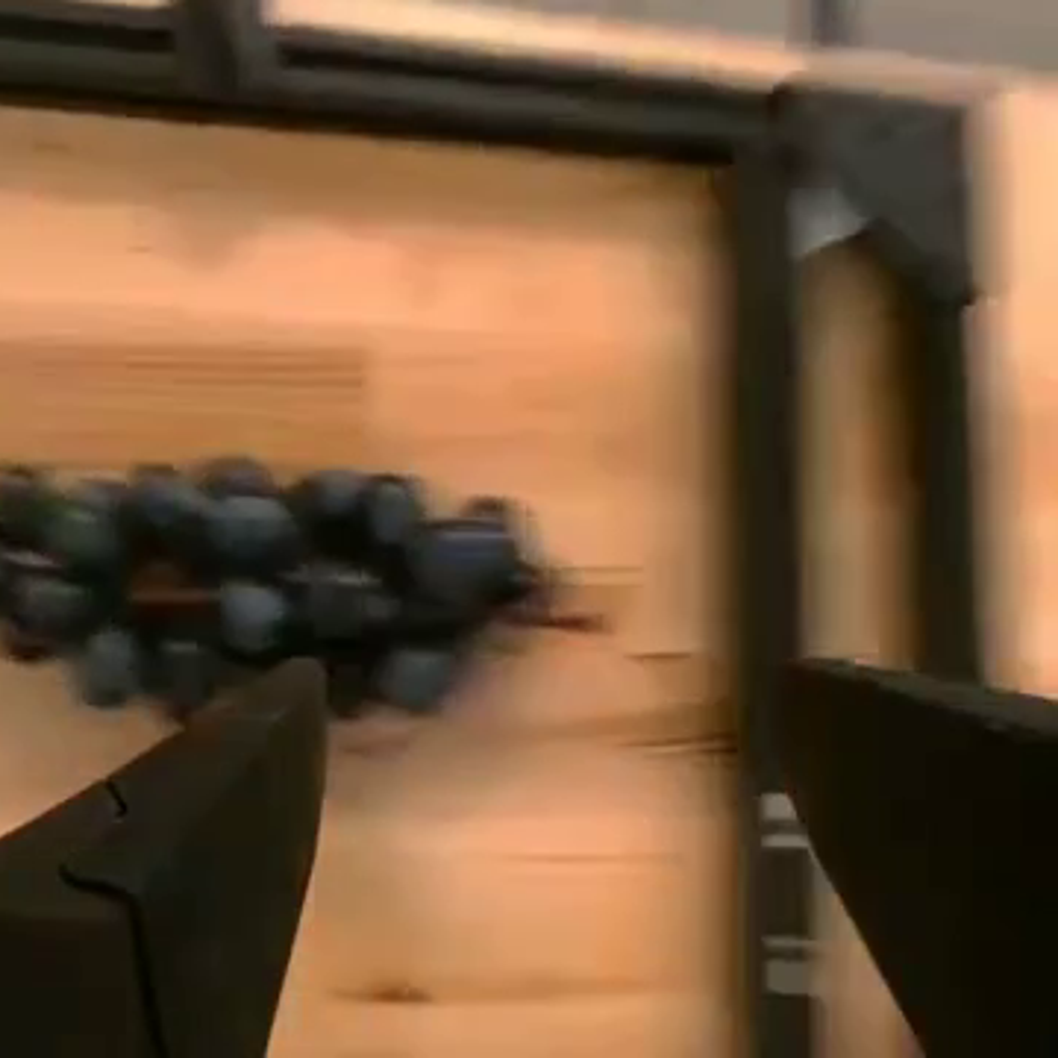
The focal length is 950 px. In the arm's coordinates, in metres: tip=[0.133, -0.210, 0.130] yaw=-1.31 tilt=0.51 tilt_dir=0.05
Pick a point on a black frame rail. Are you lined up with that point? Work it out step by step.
Black frame rail: pixel (765, 442)
Where the gripper would land: (451, 676)
Error right in the picture: about 0.086 m
Error up in the picture: about 0.064 m
Picture right, in the arm's axes = (cos(yaw), sin(yaw)) = (cos(-1.31), sin(-1.31)) = (0.258, -0.966)
Picture up, in the arm's axes = (-sin(yaw), cos(yaw)) = (0.966, 0.258)
Move = error right * picture right + error up * picture up = 0.086 * (0.258, -0.966) + 0.064 * (0.966, 0.258) = (0.084, -0.067) m
New position = tip + move = (0.133, -0.210) + (0.084, -0.067) = (0.217, -0.277) m
Length of the move = sqrt(0.084^2 + (-0.067)^2) = 0.107 m
Lined up (within 0.02 m)? 0.107 >= 0.02, so no
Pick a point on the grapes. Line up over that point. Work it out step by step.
Grapes: pixel (224, 592)
Where the gripper would land: (451, 676)
Error right in the picture: about -0.058 m
Error up in the picture: about 0.021 m
Picture right, in the arm's axes = (cos(yaw), sin(yaw)) = (cos(-1.31), sin(-1.31)) = (0.258, -0.966)
Picture up, in the arm's axes = (-sin(yaw), cos(yaw)) = (0.966, 0.258)
Move = error right * picture right + error up * picture up = -0.058 * (0.258, -0.966) + 0.021 * (0.966, 0.258) = (0.005, 0.061) m
New position = tip + move = (0.133, -0.210) + (0.005, 0.061) = (0.138, -0.149) m
Length of the move = sqrt(0.005^2 + 0.061^2) = 0.061 m
Lined up already (within 0.02 m)? 0.061 >= 0.02, so no
